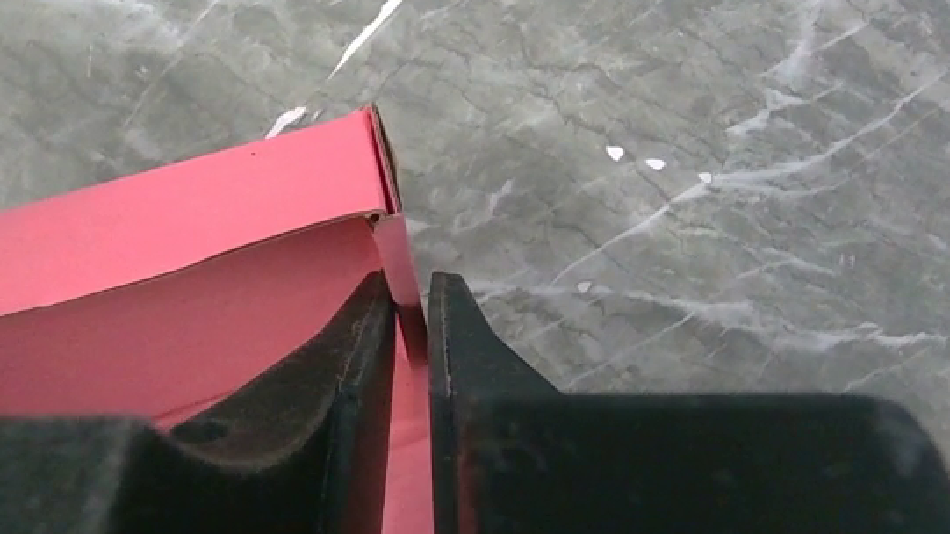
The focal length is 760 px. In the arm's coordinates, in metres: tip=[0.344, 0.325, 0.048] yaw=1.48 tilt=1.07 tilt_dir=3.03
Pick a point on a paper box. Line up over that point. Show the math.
Paper box: at (20, 295)
Going straight down, the gripper lands at: (419, 303)
Error right in the image ≈ -0.056 m
Error up in the image ≈ -0.004 m
Image right, in the arm's axes = (cos(yaw), sin(yaw)) = (cos(1.48), sin(1.48)) = (0.091, 0.996)
Image up, in the arm's axes = (-sin(yaw), cos(yaw)) = (-0.996, 0.091)
Move = error right * image right + error up * image up = -0.056 * (0.091, 0.996) + (-0.004) * (-0.996, 0.091) = (-0.001, -0.056) m
Goal = tip + move = (0.344, 0.325) + (-0.001, -0.056) = (0.343, 0.269) m
Length of the move = sqrt((-0.001)^2 + (-0.056)^2) = 0.056 m
Lined up before the move (within 0.02 m)? 0.056 >= 0.02, so no
